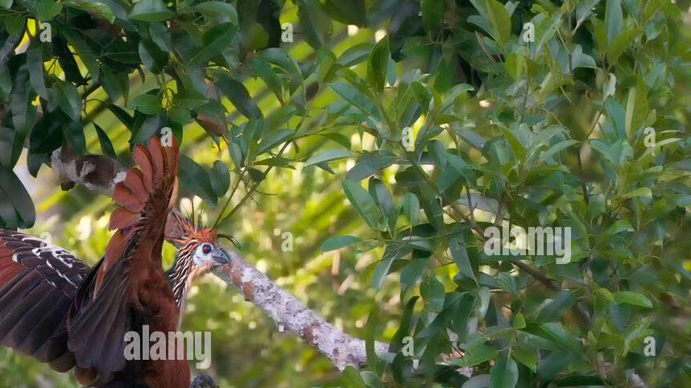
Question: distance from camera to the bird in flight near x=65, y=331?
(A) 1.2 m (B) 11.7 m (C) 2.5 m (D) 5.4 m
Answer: C

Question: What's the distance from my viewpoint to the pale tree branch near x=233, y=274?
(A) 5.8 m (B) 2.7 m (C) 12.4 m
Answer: B

